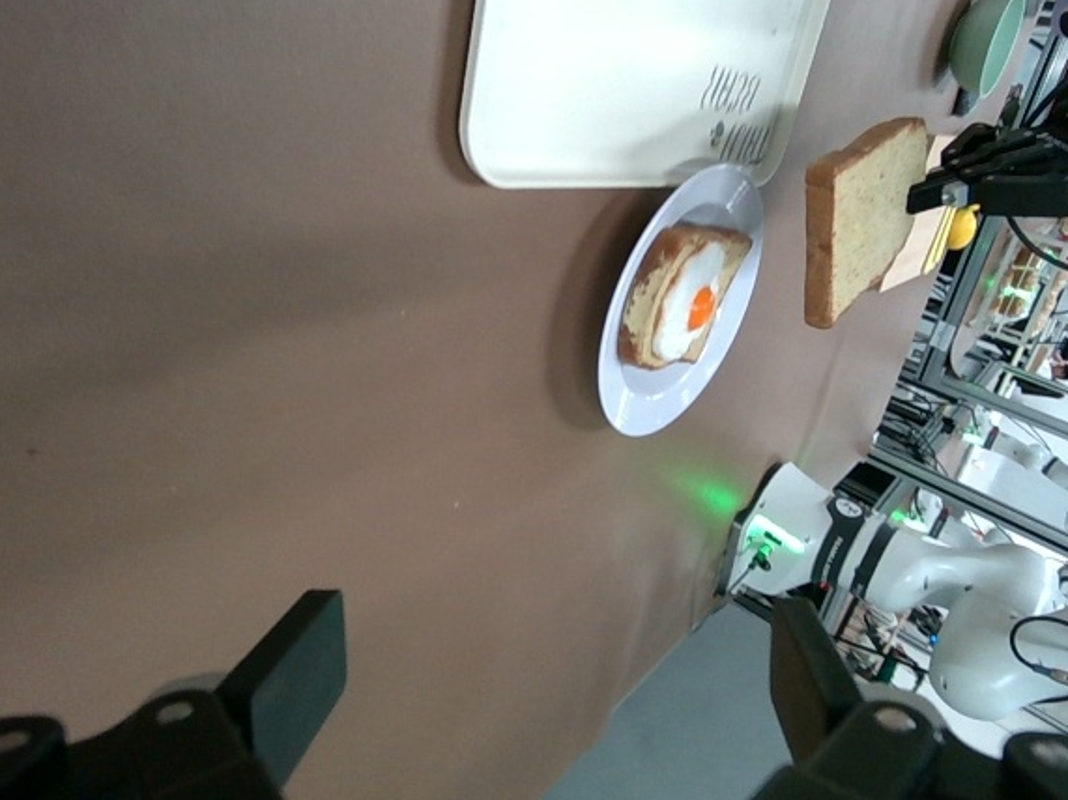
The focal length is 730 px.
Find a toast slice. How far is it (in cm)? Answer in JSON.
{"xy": [857, 221], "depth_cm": 53.2}
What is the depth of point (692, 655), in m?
1.042
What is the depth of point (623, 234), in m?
0.507
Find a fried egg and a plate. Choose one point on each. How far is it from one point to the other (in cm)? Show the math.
Fried egg: pixel (692, 303), depth ≈ 51.4 cm
Plate: pixel (642, 399), depth ≈ 56.6 cm
Offset in the image plane ≈ 7.8 cm
Depth offset = 56.6 - 51.4 = 5.2 cm
Total distance = √(offset in the image plane² + depth offset²) = √(7.8² + 5.2²) = 9.4 cm
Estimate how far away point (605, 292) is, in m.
0.518
